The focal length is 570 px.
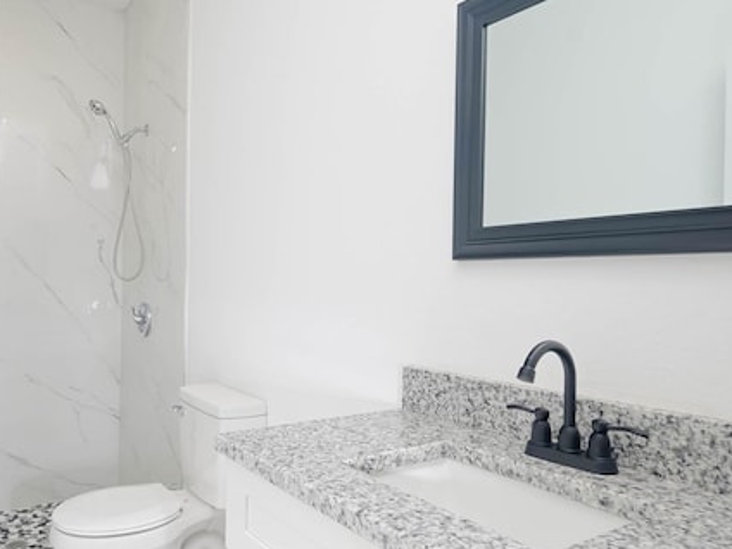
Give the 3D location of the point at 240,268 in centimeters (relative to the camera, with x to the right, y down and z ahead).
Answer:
(-48, -2, 211)

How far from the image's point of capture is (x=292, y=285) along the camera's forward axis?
184cm

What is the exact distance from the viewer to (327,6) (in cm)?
170

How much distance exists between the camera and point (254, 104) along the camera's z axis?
6.66ft

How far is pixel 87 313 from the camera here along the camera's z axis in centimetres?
305

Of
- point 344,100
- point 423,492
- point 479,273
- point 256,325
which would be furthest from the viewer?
point 256,325

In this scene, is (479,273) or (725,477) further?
(479,273)

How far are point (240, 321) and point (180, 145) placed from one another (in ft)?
3.18

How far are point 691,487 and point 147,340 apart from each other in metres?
2.54

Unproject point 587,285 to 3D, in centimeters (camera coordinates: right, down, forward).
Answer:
(40, 2, 110)

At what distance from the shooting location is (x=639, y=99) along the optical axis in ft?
3.50

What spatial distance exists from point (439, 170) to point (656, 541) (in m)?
0.87

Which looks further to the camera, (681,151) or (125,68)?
(125,68)

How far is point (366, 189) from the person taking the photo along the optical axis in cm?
156

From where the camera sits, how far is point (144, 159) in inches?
116

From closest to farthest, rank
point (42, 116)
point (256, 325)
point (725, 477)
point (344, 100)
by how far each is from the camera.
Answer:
point (725, 477) < point (344, 100) < point (256, 325) < point (42, 116)

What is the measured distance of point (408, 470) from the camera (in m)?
1.10

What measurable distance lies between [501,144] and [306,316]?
81 centimetres

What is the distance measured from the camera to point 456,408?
126 centimetres

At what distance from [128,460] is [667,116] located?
9.85ft

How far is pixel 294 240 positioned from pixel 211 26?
1.11 m

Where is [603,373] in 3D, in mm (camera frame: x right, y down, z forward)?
(417, 178, 1073)

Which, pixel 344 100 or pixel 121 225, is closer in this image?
pixel 344 100
